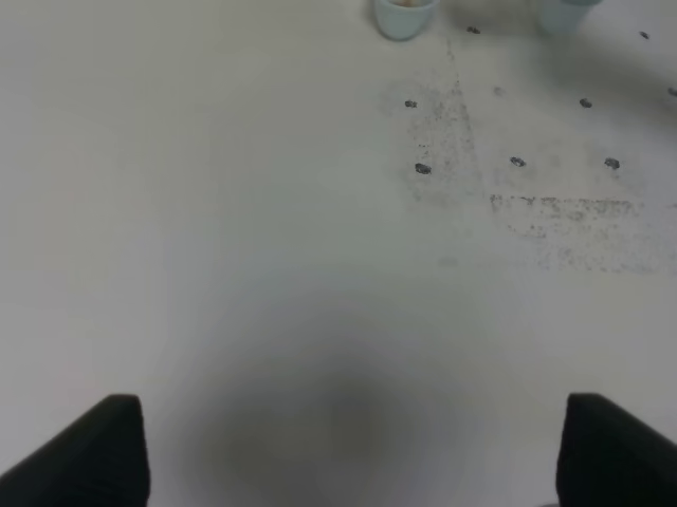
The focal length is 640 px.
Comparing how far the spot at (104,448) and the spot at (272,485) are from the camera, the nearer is the spot at (104,448).
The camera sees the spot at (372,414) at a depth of 348 millimeters.
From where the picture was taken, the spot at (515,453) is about 348 millimeters away.
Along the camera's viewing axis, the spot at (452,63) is 504 millimeters out.
